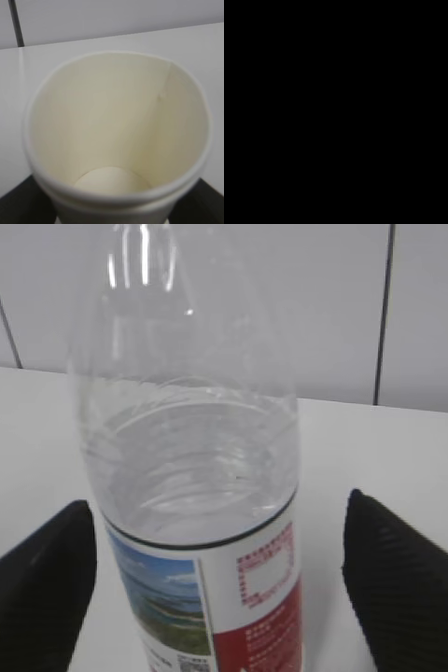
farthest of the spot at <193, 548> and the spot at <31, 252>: the spot at <31, 252>
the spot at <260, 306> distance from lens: 16.6 inches
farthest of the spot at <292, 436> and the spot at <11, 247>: the spot at <11, 247>
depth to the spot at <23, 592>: 3.1 inches
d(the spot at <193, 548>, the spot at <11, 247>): 18.8 inches
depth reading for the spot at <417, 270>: 14.4 inches
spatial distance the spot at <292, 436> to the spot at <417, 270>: 6.5 inches
